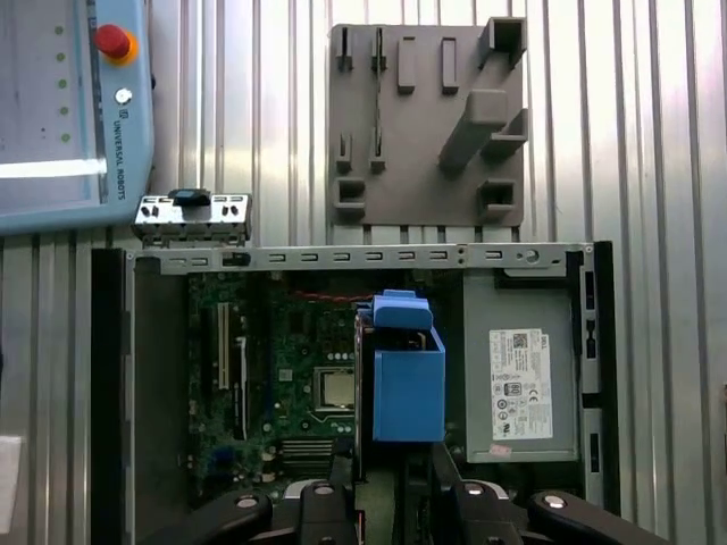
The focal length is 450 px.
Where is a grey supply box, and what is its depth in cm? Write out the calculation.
Position in the image: (427, 116)
Endpoints: (428, 26), (428, 225)
Size in pixels = 225 - 26 = 199 px
Actual size ~ 21.5 cm
Distance = focal length * actual size / size in pixels = 450 * 21.5 / 199 = 48.6 cm
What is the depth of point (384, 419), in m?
0.127
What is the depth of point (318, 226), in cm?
48.1
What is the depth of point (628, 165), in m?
0.485
